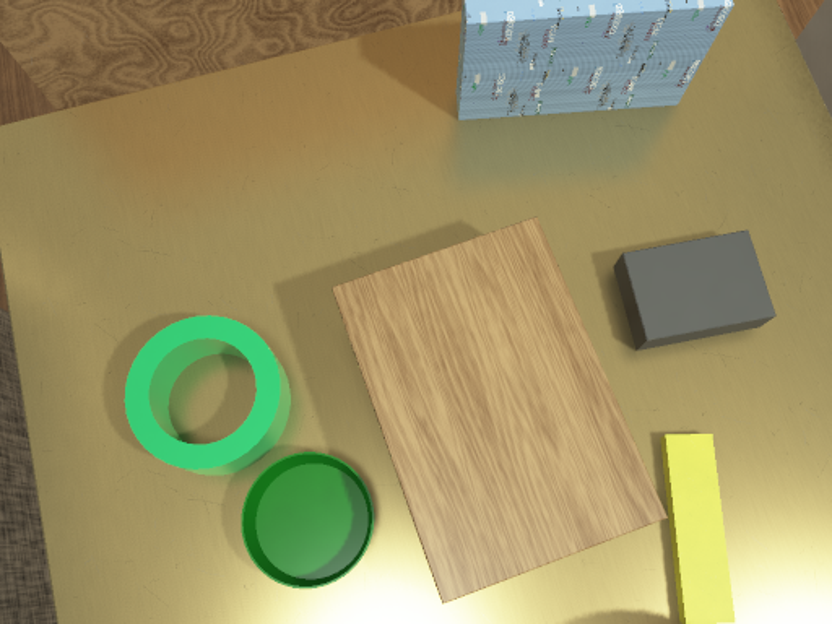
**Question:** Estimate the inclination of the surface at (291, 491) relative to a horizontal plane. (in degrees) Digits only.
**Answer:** 0

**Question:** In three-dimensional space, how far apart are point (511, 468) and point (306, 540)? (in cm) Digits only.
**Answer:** 16.6

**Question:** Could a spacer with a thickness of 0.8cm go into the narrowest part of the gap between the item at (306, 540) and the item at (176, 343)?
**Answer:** yes

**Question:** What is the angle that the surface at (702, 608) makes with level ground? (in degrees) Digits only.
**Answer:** 0

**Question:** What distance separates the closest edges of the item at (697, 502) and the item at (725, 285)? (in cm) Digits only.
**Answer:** 6.8

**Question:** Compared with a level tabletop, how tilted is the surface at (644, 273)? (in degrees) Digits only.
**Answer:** 0

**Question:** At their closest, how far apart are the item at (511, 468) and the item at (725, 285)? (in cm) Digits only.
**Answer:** 5.3

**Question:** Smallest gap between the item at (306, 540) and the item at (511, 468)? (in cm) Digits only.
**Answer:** 2.2

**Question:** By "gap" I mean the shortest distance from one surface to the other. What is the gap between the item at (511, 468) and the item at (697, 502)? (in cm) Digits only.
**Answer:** 2.5

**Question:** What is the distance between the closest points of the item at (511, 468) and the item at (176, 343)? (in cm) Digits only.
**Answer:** 5.4

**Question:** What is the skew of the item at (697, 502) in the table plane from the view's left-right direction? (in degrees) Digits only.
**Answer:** 88

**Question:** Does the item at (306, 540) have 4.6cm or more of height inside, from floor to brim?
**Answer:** no

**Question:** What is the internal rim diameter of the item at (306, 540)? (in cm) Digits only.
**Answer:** 9.0

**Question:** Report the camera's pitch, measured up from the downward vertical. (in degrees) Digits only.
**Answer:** 16

